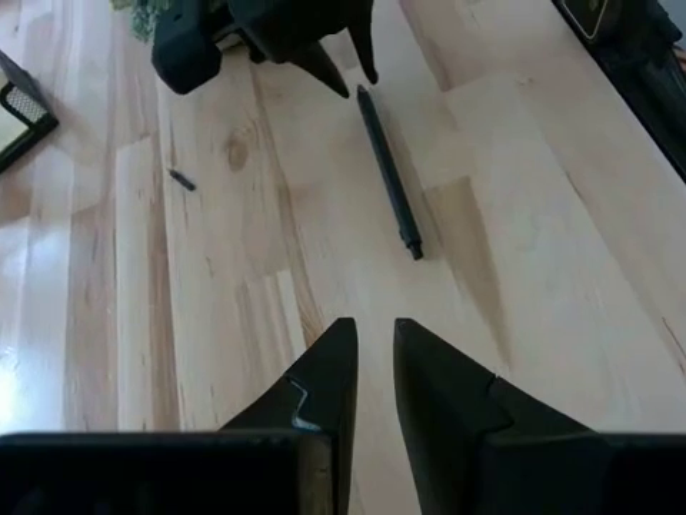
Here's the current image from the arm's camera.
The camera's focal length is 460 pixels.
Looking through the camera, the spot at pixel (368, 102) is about 33.0 cm away.
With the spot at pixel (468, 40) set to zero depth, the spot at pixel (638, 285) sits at -9.7 cm.
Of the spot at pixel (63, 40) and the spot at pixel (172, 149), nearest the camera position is the spot at pixel (172, 149).
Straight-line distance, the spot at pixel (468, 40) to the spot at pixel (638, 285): 20.4 cm.
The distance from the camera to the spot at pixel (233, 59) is 39.8 cm.
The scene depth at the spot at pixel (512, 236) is 26.3 cm.
